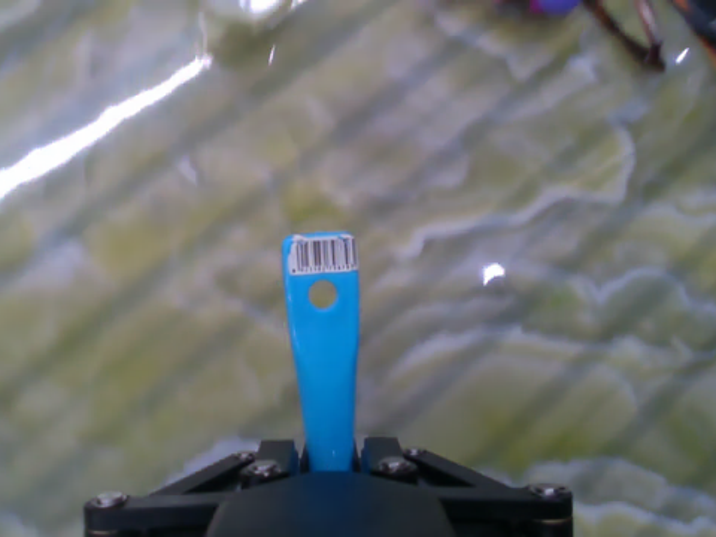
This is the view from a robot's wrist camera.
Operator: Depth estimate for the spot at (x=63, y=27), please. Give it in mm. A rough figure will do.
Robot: Relative to the camera, the spot at (x=63, y=27) sits at a depth of 308 mm.
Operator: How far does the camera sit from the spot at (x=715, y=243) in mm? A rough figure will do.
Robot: The spot at (x=715, y=243) appears at a camera distance of 355 mm.
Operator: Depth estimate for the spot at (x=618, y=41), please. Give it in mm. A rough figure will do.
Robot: The image puts the spot at (x=618, y=41) at a depth of 360 mm.
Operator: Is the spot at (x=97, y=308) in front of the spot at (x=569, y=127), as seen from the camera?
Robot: Yes
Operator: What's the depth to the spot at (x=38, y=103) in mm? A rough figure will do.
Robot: The estimated depth of the spot at (x=38, y=103) from the camera is 302 mm.
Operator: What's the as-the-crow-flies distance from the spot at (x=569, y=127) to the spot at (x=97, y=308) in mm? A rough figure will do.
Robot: From the spot at (x=569, y=127) to the spot at (x=97, y=308) it is 246 mm.
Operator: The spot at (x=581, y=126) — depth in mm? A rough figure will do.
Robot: The distance between the lens and the spot at (x=581, y=126) is 350 mm.
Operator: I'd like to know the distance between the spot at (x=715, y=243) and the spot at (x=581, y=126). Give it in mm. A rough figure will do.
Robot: Going straight from the spot at (x=715, y=243) to the spot at (x=581, y=126) covers 93 mm.
